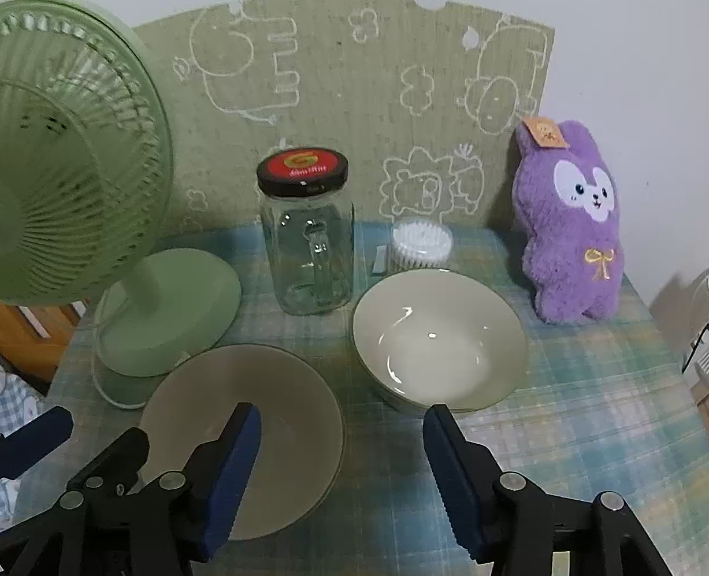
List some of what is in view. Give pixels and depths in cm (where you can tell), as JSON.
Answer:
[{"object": "purple plush rabbit", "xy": [570, 220], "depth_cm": 30.0}, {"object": "glass jar", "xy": [307, 237]}, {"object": "white bowl", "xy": [440, 344], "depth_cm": 27.8}, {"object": "plaid tablecloth", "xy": [575, 445], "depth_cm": 23.5}, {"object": "grey bowl", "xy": [291, 435], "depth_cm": 21.4}]

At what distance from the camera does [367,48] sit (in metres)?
0.291

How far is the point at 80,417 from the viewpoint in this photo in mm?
241

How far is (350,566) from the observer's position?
0.585ft

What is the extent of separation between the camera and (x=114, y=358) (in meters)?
0.281

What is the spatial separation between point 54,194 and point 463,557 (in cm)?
32.2

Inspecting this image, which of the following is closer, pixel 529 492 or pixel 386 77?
pixel 529 492

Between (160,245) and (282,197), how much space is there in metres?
0.253

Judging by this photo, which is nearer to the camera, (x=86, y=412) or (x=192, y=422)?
(x=192, y=422)

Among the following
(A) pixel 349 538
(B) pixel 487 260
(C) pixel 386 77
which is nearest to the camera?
(A) pixel 349 538

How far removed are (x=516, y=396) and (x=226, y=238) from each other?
1.188ft

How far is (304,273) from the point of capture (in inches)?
11.40

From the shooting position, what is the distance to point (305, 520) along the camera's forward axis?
20.2 centimetres

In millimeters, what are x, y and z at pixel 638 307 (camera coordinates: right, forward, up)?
(371, 355, -15)

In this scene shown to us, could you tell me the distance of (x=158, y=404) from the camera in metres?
0.192

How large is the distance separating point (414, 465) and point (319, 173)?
0.224 meters

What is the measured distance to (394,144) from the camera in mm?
365

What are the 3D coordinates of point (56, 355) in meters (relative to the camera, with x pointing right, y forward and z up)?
(-0.613, 0.534, -0.122)
